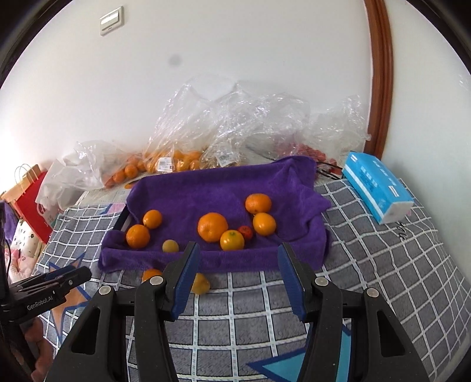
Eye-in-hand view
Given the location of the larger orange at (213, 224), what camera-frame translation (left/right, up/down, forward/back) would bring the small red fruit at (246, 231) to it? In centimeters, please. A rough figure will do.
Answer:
left 4; up 1; back 1
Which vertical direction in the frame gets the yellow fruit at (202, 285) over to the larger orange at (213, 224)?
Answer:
up
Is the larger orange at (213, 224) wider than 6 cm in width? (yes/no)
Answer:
no
